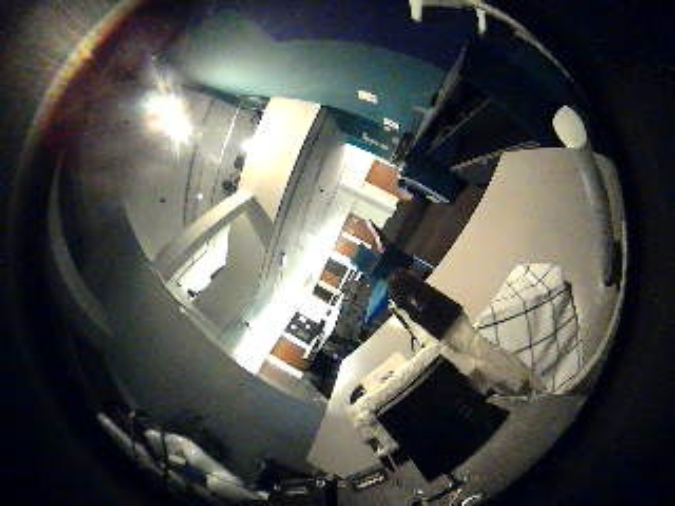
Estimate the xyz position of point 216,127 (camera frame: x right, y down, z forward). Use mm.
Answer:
(-3459, -3575, 3160)

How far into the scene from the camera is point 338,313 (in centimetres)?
324.8

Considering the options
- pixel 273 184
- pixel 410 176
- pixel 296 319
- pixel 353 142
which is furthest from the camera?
pixel 296 319

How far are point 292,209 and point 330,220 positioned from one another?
221.6 cm

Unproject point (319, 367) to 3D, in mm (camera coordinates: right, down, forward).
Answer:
(-251, 1939, 2244)

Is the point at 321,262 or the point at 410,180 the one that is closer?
the point at 410,180

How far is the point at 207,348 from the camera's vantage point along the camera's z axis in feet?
4.930

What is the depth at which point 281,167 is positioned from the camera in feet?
11.329

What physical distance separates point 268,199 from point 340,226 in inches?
120.10

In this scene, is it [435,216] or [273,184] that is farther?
[273,184]

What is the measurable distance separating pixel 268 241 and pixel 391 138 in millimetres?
4074

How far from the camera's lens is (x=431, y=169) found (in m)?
2.140

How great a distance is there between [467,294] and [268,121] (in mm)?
5039

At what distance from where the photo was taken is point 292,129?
3197 millimetres

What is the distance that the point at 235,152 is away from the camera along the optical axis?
3.836 meters

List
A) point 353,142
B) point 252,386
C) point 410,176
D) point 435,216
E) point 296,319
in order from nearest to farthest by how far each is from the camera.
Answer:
1. point 252,386
2. point 410,176
3. point 435,216
4. point 353,142
5. point 296,319

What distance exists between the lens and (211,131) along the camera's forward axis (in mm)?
3138

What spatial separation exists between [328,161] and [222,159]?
321.5cm

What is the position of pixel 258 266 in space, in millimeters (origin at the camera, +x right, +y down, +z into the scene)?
(-2095, 462, 4119)

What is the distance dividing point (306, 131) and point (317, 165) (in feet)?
3.614

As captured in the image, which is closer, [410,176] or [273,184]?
[410,176]

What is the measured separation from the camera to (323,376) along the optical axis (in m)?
2.193

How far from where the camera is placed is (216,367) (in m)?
1.391
